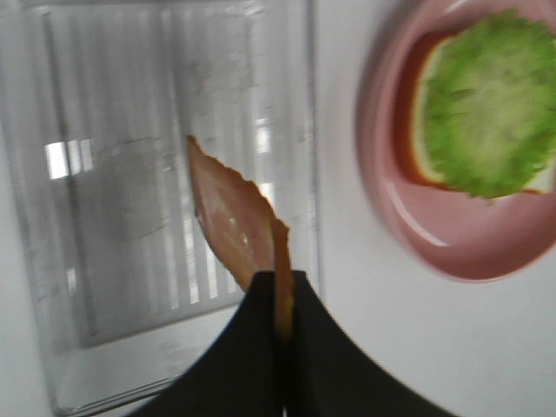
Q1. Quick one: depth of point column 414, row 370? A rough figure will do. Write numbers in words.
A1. Thirty-three centimetres

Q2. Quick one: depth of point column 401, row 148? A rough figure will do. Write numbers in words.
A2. Twenty-seven centimetres

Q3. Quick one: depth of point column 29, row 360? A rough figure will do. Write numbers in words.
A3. Twenty-three centimetres

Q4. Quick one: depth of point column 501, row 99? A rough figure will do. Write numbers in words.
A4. Twenty-eight centimetres

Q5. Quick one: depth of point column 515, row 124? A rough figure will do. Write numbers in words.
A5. Twenty-eight centimetres

